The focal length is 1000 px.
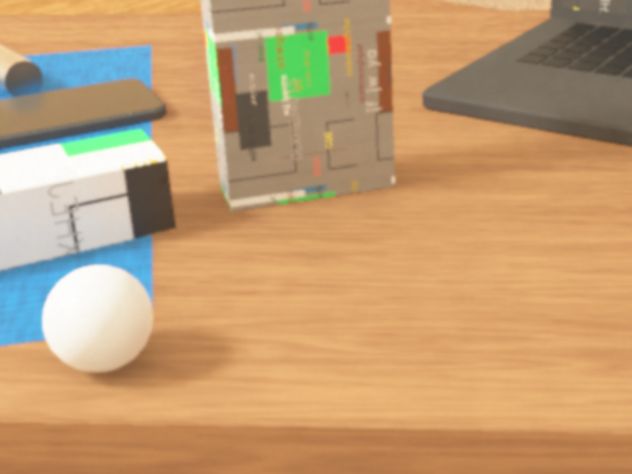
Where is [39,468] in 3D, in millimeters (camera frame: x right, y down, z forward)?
(-101, 84, 378)

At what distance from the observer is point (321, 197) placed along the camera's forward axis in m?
0.520

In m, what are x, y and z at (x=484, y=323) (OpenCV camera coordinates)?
(0.069, 0.035, 0.404)

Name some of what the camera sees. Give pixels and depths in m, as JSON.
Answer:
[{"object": "phone", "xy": [24, 120], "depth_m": 0.630}, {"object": "box", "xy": [295, 0], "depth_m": 0.472}, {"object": "ball", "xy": [97, 318], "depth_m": 0.368}]

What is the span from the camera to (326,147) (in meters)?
0.509

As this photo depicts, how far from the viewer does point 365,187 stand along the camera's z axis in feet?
1.719

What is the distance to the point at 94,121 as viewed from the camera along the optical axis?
0.624 m

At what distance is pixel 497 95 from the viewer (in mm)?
615

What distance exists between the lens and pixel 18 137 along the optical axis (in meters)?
0.609

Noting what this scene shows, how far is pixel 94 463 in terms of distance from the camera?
0.374 meters

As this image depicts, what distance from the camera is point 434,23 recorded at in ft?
2.698
